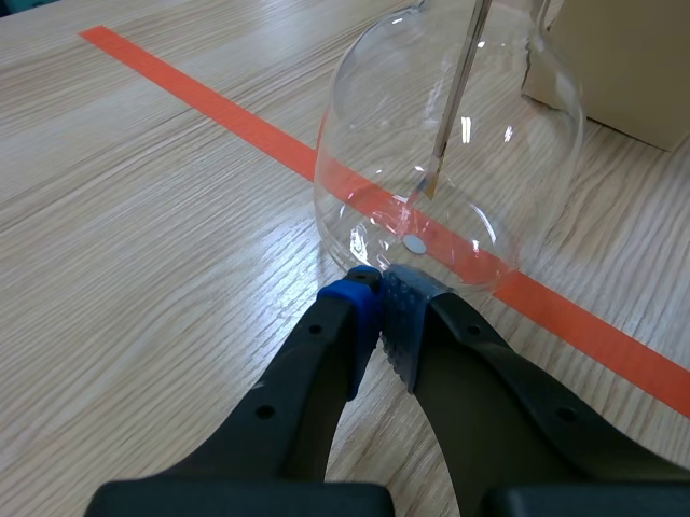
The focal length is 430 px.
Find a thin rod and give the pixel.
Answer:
(450, 108)

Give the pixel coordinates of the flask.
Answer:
(452, 141)

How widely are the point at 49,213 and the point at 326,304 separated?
0.521 ft

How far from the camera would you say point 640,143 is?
254 mm

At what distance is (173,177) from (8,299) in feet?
0.295

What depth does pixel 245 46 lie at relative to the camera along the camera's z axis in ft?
0.995

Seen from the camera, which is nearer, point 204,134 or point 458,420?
point 458,420

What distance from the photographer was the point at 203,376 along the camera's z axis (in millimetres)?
155

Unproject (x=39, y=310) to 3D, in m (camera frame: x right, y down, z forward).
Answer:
(-0.124, 0.017, 0.168)

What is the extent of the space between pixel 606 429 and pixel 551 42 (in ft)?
0.833

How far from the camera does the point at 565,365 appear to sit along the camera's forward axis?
0.163 meters

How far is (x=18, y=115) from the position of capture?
24.4 cm

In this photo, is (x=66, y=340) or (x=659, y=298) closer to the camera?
(x=66, y=340)

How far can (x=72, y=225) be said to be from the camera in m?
0.196

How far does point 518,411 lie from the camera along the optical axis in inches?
3.30

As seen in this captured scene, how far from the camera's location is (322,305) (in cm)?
12.5

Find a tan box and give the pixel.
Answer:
(626, 66)

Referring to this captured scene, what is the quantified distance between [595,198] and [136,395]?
233 mm

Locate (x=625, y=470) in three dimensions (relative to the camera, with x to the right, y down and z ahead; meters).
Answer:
(0.044, 0.032, 0.067)

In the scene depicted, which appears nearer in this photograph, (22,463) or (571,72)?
(22,463)
